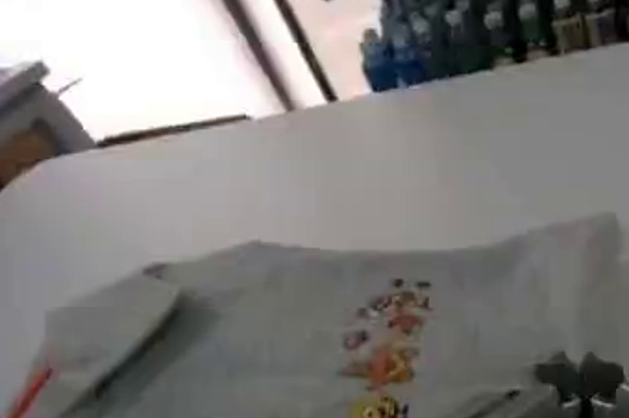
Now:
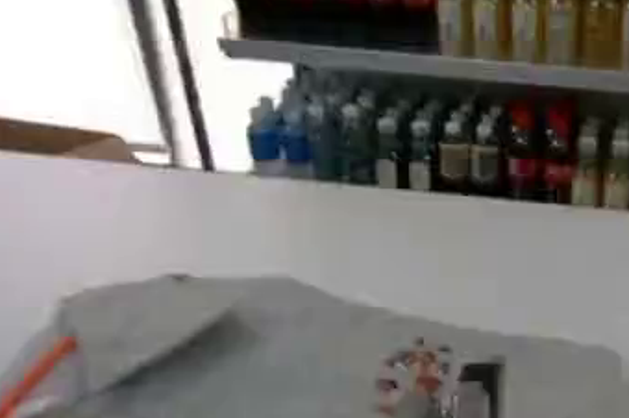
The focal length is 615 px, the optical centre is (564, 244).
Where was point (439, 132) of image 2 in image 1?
[548, 11]
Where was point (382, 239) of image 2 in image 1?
[598, 103]
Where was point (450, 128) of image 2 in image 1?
[558, 3]
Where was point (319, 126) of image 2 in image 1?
[428, 43]
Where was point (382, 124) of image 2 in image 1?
[488, 21]
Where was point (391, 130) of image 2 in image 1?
[499, 24]
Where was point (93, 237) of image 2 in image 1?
[317, 180]
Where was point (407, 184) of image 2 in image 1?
hidden
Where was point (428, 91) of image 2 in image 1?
out of view
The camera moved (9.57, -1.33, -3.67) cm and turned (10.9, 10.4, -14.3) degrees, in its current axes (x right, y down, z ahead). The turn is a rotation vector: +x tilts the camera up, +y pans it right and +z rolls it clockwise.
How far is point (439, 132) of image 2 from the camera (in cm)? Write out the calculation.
Match in image 1: (548, 11)
Lens distortion: small
Corrected for the turn = (548, 11) rotated by (-10.9, -10.4, 14.3) degrees = (481, 124)
Shift in x = 481 - 439 = 42 px
Pixels from centre = 481 - 564 = -83 px
Depth = (focal length * move right - pixels from centre * move ahead) / shift = (615 * 9.57 - (-83) * (-3.67)) / 42 = (5885.55 - 304.61) / 42 = 5580.94 / 42 = 132.9 cm
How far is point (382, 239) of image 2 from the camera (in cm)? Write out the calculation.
Match in image 1: (598, 103)
Lens distortion: small
Corrected for the turn = (598, 103) rotated by (-10.9, -10.4, 14.3) degrees = (506, 220)
Shift in x = 506 - 382 = 124 px
Pixels from centre = 506 - 564 = -58 px
Depth = (focal length * move right - pixels from centre * move ahead) / shift = (615 * 9.57 - (-58) * (-3.67)) / 124 = (5885.55 - 212.86) / 124 = 5672.69 / 124 = 45.7 cm
